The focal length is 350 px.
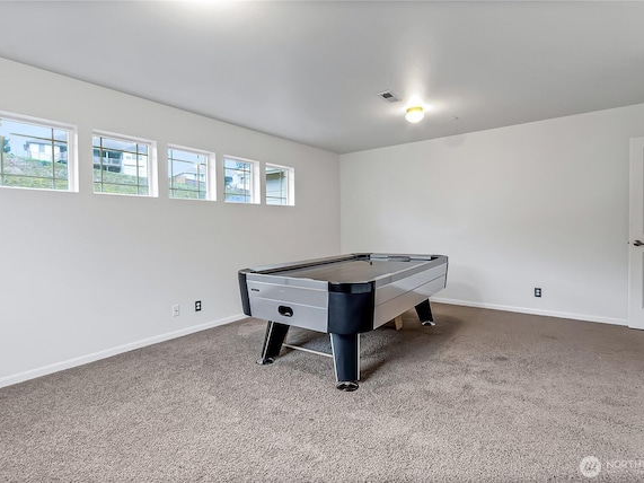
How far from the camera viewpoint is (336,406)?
2.04 meters

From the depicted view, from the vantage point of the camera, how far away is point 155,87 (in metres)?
2.90

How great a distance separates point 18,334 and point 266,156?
299 centimetres

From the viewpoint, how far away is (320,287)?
215cm

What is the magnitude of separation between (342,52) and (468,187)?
9.40ft

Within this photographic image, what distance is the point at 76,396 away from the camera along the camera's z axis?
2.21 meters

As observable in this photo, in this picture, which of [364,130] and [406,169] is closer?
[364,130]

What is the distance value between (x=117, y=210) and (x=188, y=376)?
156 centimetres

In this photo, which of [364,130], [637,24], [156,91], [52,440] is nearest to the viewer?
[52,440]

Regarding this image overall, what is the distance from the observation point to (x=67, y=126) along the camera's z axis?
2.75m

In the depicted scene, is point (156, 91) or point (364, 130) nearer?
point (156, 91)

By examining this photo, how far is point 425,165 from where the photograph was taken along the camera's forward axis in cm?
483

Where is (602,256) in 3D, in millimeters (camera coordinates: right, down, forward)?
(3010, 163, 3696)

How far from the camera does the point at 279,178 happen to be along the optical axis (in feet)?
15.9

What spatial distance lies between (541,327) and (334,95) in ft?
10.2

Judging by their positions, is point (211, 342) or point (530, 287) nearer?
point (211, 342)

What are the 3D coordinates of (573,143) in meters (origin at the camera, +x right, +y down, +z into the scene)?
(2.77, -1.07, 3.80)

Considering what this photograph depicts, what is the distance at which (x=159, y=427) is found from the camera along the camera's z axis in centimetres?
185

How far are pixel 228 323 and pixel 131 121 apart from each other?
7.34 ft

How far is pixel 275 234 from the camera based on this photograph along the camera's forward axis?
14.8 feet

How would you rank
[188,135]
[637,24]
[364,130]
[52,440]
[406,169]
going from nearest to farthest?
1. [52,440]
2. [637,24]
3. [188,135]
4. [364,130]
5. [406,169]

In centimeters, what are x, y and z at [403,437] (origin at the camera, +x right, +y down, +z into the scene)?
(41, 98, 172)

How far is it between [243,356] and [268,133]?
2.77 metres
